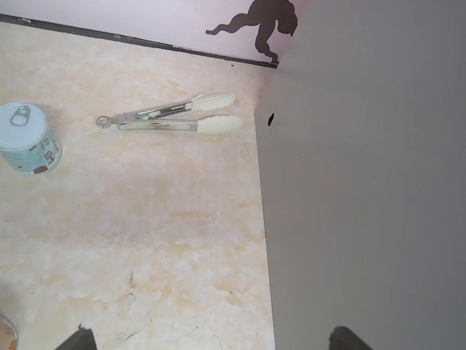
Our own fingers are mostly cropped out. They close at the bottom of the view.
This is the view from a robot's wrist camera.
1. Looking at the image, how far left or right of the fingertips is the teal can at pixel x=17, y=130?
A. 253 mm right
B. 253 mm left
B
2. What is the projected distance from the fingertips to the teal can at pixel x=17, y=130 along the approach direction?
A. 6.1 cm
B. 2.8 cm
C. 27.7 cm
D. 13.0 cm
C
